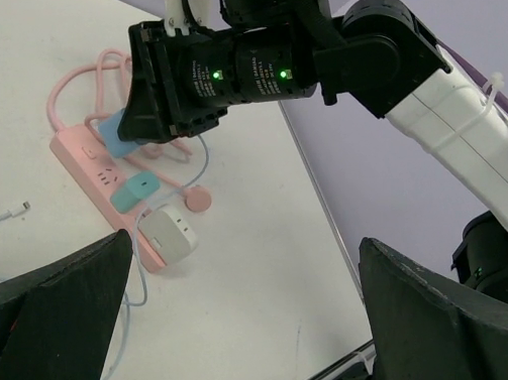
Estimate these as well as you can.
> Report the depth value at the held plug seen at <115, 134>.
It's roughly 16.3 inches from the lens.
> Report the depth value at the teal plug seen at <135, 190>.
It's roughly 17.5 inches from the lens.
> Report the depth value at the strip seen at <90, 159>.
It's roughly 18.5 inches from the lens.
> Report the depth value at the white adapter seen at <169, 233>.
It's roughly 17.7 inches from the lens.
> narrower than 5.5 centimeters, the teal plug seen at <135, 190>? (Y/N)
Y.
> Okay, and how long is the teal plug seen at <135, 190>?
Roughly 2.3 inches.
